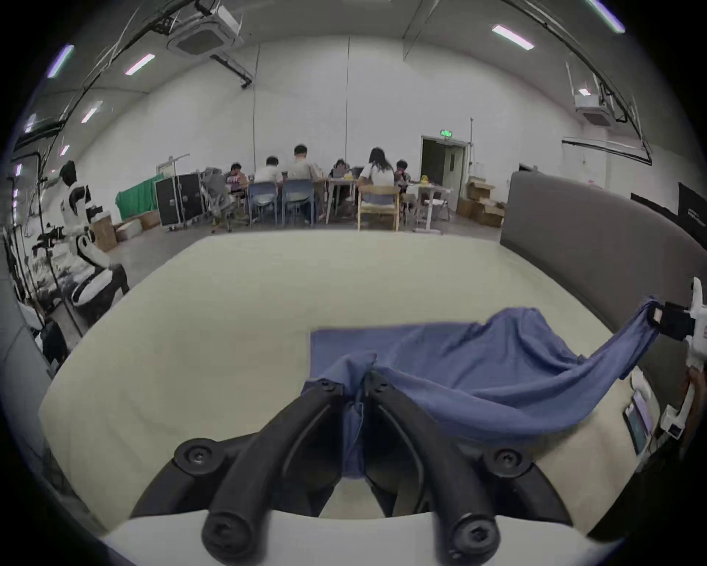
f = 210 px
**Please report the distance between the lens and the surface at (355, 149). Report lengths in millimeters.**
4839mm

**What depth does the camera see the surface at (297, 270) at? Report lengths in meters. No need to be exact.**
0.74m

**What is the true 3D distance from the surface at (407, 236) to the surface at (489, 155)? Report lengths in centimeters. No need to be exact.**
649cm

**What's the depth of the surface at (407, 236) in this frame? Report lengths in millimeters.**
1163mm

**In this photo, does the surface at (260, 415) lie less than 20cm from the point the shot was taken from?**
No

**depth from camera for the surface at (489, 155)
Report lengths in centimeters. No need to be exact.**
480cm

